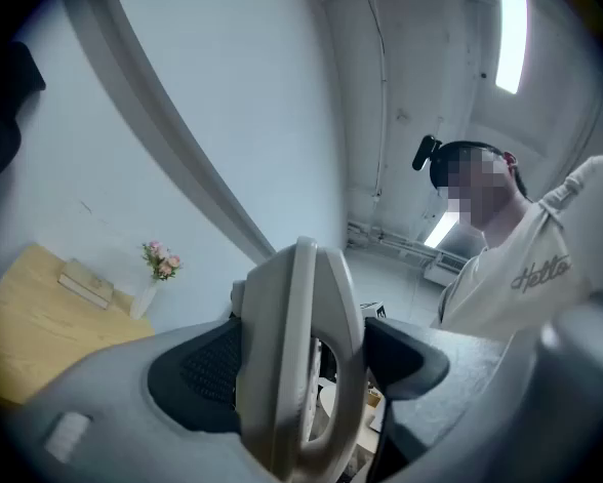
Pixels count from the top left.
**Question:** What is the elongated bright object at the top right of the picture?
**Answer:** It is a ceiling light.

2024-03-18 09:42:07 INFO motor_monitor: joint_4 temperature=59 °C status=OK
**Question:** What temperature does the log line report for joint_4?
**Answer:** The log line reports a temperature of 59 °C for joint_4.

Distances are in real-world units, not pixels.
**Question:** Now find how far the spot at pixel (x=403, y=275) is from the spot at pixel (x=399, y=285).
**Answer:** 0.24 meters

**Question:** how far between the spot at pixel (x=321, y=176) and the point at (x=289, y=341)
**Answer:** 1.57 meters

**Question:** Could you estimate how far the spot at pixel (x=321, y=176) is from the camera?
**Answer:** 1.46 meters

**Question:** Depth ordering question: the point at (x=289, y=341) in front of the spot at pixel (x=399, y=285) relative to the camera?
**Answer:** yes

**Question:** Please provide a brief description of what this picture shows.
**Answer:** A gripper holds a pale object with a loop-shaped opening in the foreground, while a person in a light-coloured top stands on the right and a wooden surface with a vase of pink flowers is visible on the left.

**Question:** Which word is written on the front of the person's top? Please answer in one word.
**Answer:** Hello

